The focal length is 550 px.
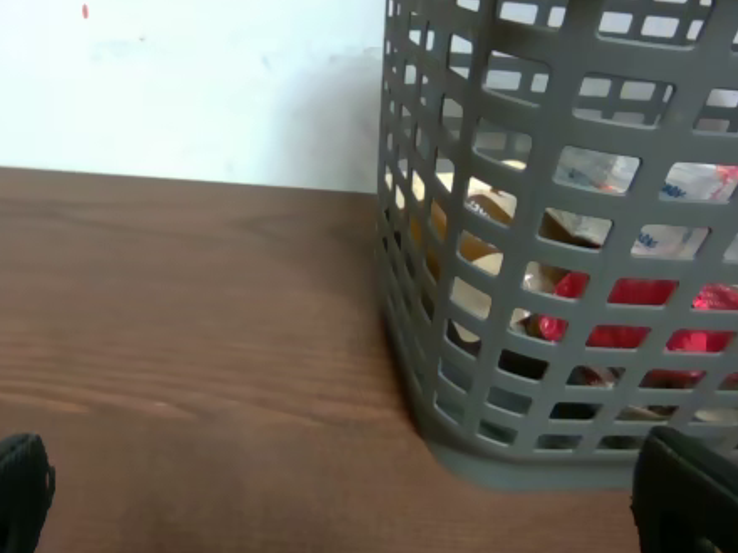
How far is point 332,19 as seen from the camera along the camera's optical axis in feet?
1.713

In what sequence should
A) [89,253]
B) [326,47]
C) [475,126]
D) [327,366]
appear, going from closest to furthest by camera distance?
[475,126] → [327,366] → [89,253] → [326,47]

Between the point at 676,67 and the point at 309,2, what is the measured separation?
0.428 meters

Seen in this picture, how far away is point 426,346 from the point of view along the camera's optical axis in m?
0.273

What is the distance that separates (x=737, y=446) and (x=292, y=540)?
22.4 centimetres

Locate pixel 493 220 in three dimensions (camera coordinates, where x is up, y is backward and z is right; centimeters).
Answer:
(2.1, -21.1, 4.6)

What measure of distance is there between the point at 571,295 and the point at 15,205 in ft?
1.665

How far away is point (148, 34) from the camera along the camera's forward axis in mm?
510

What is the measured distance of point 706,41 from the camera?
0.520 ft

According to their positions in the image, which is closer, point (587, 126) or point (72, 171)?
point (587, 126)

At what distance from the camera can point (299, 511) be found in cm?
27.1

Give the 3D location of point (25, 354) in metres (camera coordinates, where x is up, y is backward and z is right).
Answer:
(-0.051, -0.329, -0.222)

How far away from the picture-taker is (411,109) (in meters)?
0.280

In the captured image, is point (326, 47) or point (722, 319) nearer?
point (722, 319)

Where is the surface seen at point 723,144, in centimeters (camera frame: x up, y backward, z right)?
(4.0, -17.9, 10.8)

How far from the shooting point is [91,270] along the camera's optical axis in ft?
1.373

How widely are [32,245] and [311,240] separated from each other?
0.805 ft

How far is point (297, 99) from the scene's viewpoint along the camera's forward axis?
0.562m

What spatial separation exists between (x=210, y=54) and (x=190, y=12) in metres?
0.042

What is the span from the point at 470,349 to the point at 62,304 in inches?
11.57

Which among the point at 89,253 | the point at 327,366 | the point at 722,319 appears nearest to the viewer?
the point at 722,319

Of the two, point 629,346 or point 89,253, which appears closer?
point 629,346

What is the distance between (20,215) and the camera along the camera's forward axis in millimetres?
478
